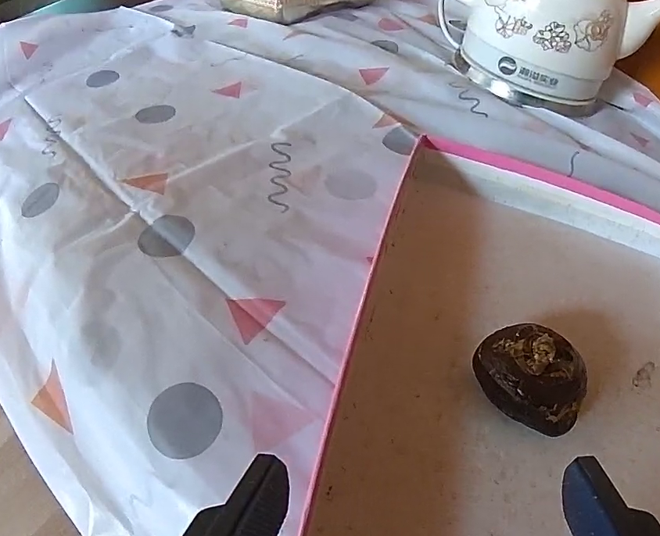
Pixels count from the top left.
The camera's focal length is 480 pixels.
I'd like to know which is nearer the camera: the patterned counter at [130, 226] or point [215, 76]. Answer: The patterned counter at [130, 226].
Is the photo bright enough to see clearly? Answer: Yes, it is lit well enough to see the objects clearly.
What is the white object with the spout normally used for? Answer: Boiling or pouring water
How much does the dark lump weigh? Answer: I can't tell its weight from a photo.
